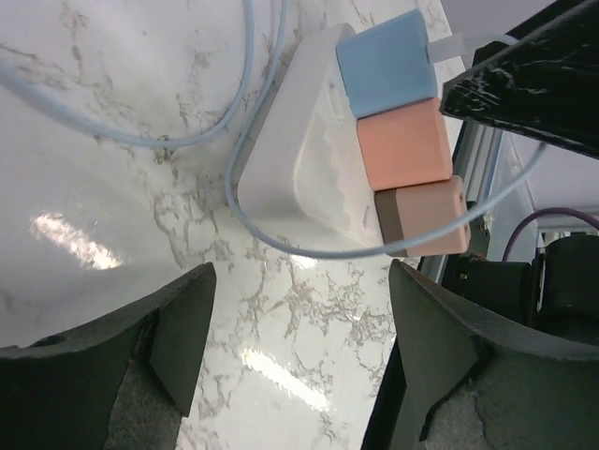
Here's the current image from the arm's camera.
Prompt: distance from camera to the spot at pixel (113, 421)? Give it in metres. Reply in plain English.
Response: From the lens, the spot at pixel (113, 421) is about 0.073 metres away.

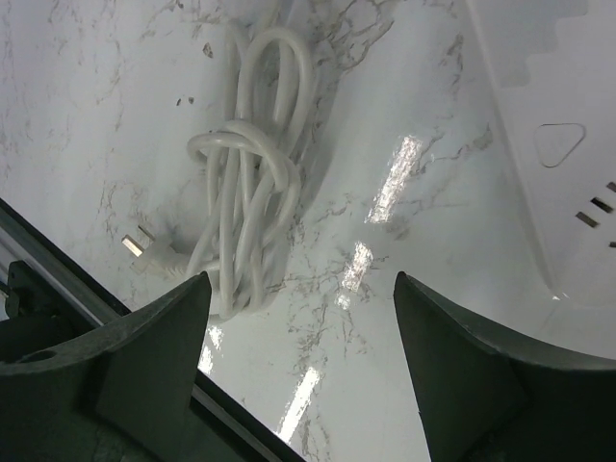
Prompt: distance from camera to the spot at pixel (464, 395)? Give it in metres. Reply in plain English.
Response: From the lens, the spot at pixel (464, 395) is about 0.085 metres away.

